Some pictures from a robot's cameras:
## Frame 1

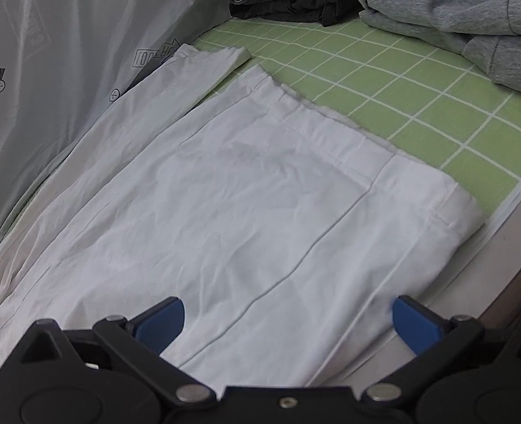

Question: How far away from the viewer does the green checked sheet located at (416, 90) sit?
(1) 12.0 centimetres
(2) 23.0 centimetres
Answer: 2

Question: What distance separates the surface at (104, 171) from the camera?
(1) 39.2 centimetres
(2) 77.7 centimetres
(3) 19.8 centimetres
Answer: 1

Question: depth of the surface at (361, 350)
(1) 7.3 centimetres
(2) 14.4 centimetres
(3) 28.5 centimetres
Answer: 2

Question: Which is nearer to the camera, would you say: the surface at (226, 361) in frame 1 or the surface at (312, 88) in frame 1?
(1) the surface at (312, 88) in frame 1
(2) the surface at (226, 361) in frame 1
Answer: 2

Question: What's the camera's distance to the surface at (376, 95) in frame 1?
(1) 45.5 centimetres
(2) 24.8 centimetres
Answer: 2

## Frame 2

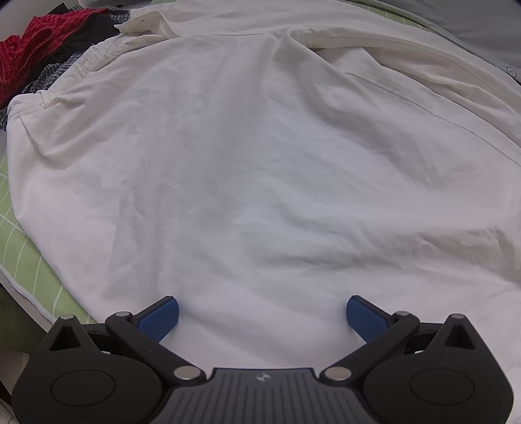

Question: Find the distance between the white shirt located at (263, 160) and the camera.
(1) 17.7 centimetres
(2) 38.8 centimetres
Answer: 1

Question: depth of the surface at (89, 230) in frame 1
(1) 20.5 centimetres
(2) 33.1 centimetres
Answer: 2

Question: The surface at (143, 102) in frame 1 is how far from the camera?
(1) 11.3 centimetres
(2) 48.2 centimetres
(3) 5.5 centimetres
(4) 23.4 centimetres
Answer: 2

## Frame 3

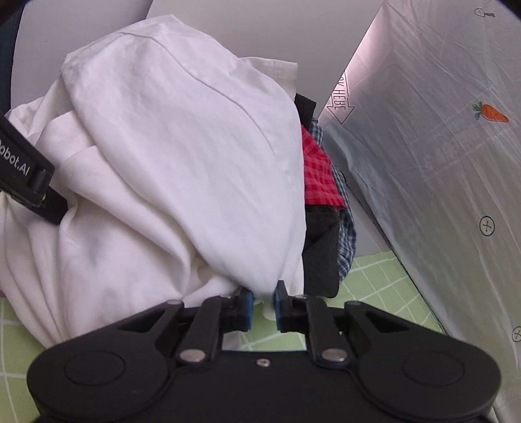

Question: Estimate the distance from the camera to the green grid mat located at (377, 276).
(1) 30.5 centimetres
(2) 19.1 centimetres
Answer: 1

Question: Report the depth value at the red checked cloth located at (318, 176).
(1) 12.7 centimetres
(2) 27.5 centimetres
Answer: 2

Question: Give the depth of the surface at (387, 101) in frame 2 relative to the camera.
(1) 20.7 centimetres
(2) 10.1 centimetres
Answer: 1

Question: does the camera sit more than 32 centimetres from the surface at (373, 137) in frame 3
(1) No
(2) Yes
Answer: 2

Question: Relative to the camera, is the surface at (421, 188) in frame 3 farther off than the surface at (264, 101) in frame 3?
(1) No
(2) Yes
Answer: 2

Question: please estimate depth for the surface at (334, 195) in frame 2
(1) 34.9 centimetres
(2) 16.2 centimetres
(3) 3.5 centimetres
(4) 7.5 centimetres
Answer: 2

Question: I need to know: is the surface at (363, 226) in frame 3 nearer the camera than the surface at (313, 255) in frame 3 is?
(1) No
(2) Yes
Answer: 1

